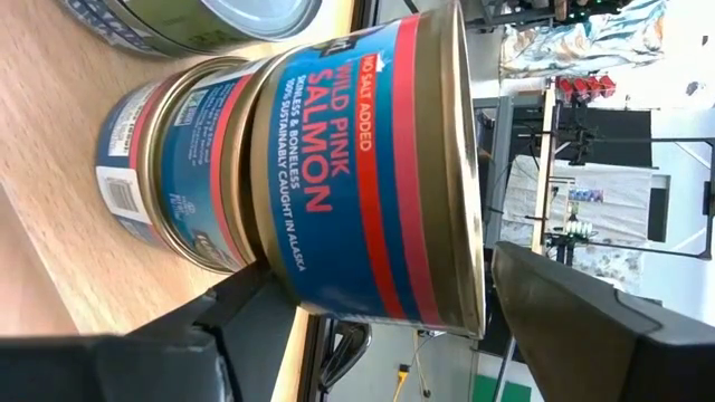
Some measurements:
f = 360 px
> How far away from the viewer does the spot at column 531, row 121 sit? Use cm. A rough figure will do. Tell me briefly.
The spot at column 531, row 121 sits 273 centimeters from the camera.
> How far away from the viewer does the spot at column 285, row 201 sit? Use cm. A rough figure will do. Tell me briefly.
The spot at column 285, row 201 sits 8 centimeters from the camera.
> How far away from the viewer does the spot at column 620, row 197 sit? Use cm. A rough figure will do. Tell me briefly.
The spot at column 620, row 197 sits 297 centimeters from the camera.
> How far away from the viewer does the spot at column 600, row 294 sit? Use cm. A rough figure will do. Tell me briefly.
The spot at column 600, row 294 sits 7 centimeters from the camera.
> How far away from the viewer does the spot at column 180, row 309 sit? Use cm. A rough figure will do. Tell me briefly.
The spot at column 180, row 309 sits 7 centimeters from the camera.
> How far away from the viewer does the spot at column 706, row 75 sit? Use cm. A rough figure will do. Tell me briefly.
The spot at column 706, row 75 sits 330 centimeters from the camera.
